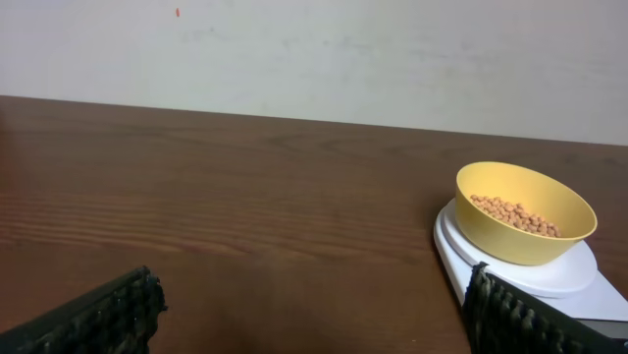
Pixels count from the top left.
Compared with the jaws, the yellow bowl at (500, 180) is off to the right.
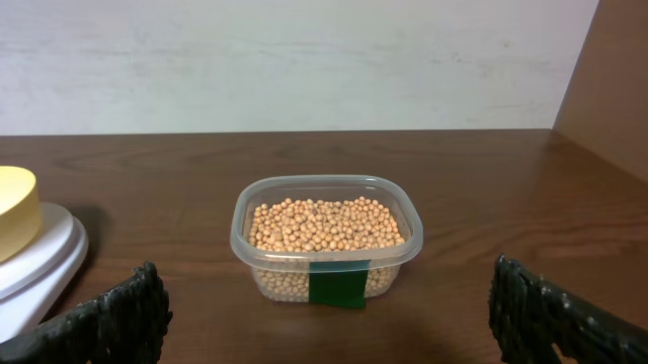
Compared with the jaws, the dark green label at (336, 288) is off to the right.
